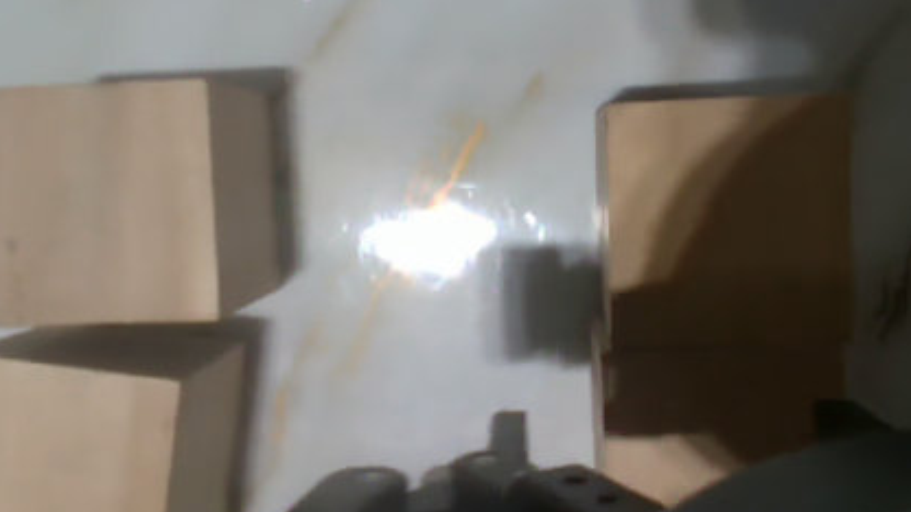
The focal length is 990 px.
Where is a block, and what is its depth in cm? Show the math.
Position in the image: (123, 163)
Endpoints: (122, 81), (134, 322)
Size in the image = √((134 − 122)² + (322 − 81)²) = 241 px
True size ≈ 6.0 cm
Depth = focal length × true size / size in the image = 990 × 6.0 / 241 = 24.6 cm
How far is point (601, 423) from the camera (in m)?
0.258
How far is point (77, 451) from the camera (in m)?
0.250
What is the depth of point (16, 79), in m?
0.305
